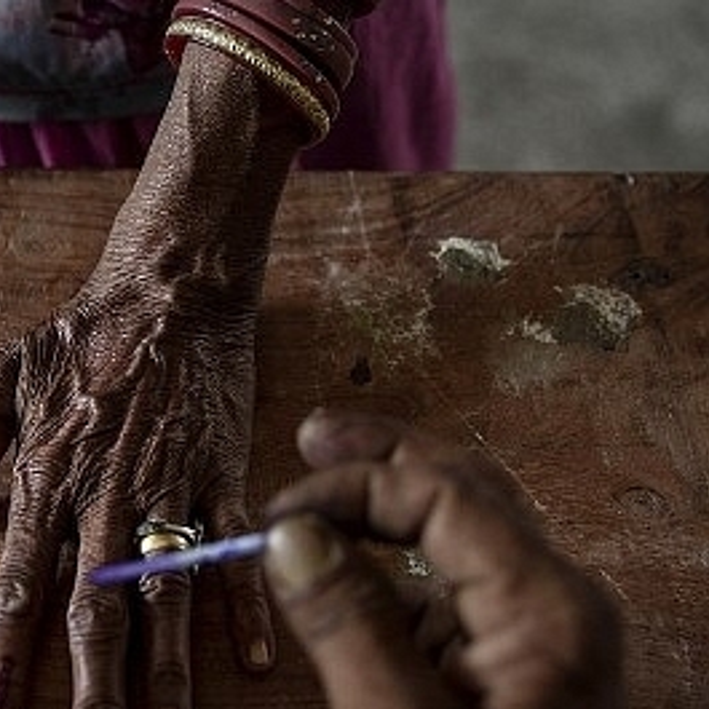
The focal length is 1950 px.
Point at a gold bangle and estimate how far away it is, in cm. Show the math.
Position in the image: (258, 65)
Edges: (183, 17), (330, 121)
Apparent size = √((330 − 183)² + (121 − 17)²) = 180 px
Real size ≈ 6.4 cm
Distance = focal length × real size / apparent size = 1950 × 6.4 / 180 = 69.3 cm
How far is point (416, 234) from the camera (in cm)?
73.2
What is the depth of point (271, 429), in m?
0.676
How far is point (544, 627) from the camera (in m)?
0.475
